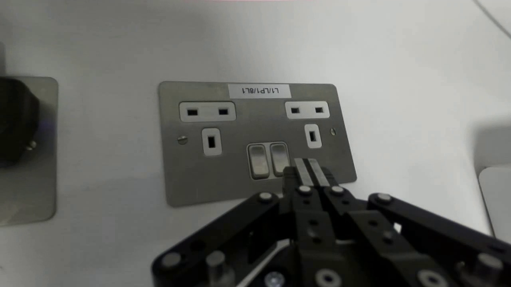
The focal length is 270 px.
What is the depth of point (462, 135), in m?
0.271
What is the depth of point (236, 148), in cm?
19.2
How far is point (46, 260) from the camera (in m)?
0.145
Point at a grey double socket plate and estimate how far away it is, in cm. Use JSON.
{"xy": [191, 175], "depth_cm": 17.8}
